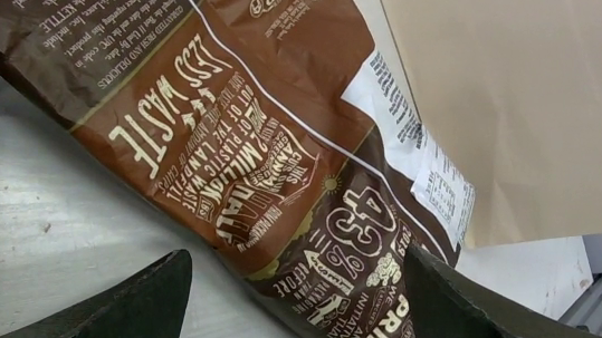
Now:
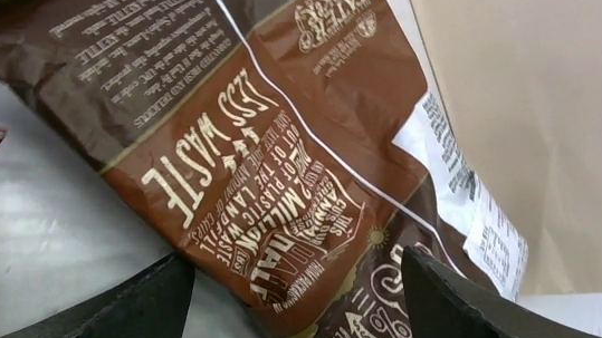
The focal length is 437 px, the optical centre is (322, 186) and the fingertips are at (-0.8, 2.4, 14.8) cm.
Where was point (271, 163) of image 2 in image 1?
[228, 120]
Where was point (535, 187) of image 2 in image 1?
[485, 144]
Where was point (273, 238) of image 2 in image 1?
[234, 188]
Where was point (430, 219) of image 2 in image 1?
[378, 165]
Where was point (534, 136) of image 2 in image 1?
[484, 99]
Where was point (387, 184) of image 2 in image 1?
[337, 136]
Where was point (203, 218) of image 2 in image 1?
[168, 169]
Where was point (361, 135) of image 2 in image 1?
[312, 93]
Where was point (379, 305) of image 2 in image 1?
[334, 243]
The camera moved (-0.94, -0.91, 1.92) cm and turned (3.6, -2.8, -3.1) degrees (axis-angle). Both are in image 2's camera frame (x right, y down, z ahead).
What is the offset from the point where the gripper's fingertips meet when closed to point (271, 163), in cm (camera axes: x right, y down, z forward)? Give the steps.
Same point in image 1: (228, 120)
Lens distortion: small
Without the rotation = (228, 120) rotated by (-3.6, 2.8, 3.1) degrees = (254, 144)
Parallax in y = 144 - 163 = -19 px
Pixels from centre = 144 - 186 = -42 px
Depth = (focal length · move down - pixels from centre · move ahead) / parallax = (437 · (-0.91) - (-42) · 1.92) / (-19) = (-397.67 - (-80.64)) / (-19) = -317.03 / (-19) = 16.7 cm
Right of the camera = (x - centre x) · depth / focal length = (271 - 322) · 16.7 / 437 = -1.9 cm
Down from the camera = (y - centre y) · depth / focal length = (163 - 186) · 16.7 / 437 = -0.9 cm
Offset = (right, down, depth) - fingertips = (-1.9, -0.9, 16.7) - (-0.8, 2.4, 14.8) = (-1.1, -3.3, 1.9) cm
Between the fingers? no
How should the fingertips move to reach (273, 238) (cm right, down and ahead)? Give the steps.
Same point in image 1: (234, 188)
Lens distortion: small
Without the rotation = (234, 188) rotated by (-3.6, 2.8, 3.1) degrees = (255, 211)
Parallax in y = 211 - 238 = -27 px
Pixels from centre = 211 - 186 = 25 px
Depth = (focal length · move down - pixels from centre · move ahead) / parallax = (437 · (-0.91) - 25 · 1.92) / (-27) = (-397.67 - 48) / (-27) = -445.67 / (-27) = 16.5 cm
Right of the camera = (x - centre x) · depth / focal length = (273 - 322) · 16.5 / 437 = -1.9 cm
Down from the camera = (y - centre y) · depth / focal length = (238 - 186) · 16.5 / 437 = 2.0 cm
Offset = (right, down, depth) - fingertips = (-1.9, 2.0, 16.5) - (-0.8, 2.4, 14.8) = (-1.1, -0.4, 1.7) cm
Between the fingers? maybe
